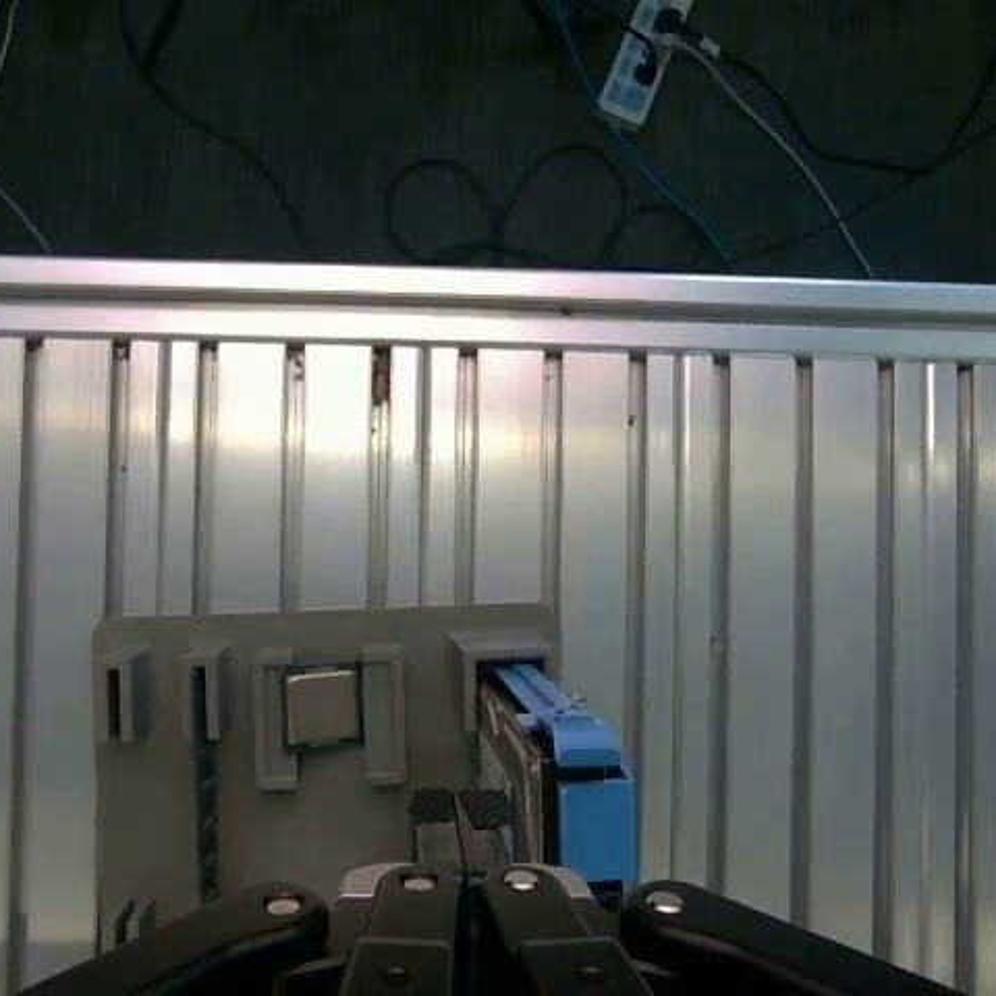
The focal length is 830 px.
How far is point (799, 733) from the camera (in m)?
0.381
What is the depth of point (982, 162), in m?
1.267
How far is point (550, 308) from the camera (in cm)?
38.7
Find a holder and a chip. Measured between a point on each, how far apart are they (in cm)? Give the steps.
Holder: at (177, 831), depth ≈ 36.2 cm
Chip: at (324, 708), depth ≈ 35.7 cm
Difference across the image ≈ 8.6 cm
Depth difference = 36.2 - 35.7 = 0.5 cm
Distance = √(difference across the image² + depth difference²) = √(8.6² + 0.5²) = 8.6 cm
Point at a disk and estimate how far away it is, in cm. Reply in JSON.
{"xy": [563, 764], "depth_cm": 21.3}
